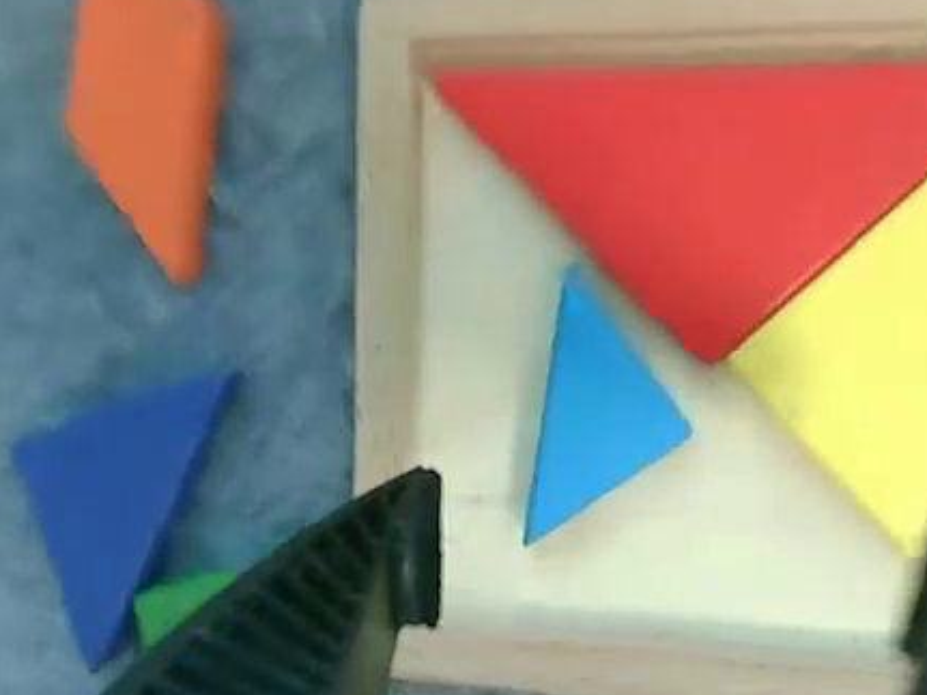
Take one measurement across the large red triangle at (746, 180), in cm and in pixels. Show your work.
Real span ≈ 4.1 cm
Edge pixels: (742, 67), (752, 332)
Apparent span = √((752 − 742)² + (332 − 67)²) = 265 px
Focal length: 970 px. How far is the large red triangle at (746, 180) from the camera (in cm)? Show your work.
Depth = focal length × real span ÷ apparent span = 970 × 4.1 ÷ 265 = 15.0 cm
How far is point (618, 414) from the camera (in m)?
0.160
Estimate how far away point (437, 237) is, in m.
0.170
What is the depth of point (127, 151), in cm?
17.4
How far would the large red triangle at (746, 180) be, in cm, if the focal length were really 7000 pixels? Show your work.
Depth = focal length × real span ÷ apparent span = 7000 × 4.1 ÷ 265 = 108.3 cm
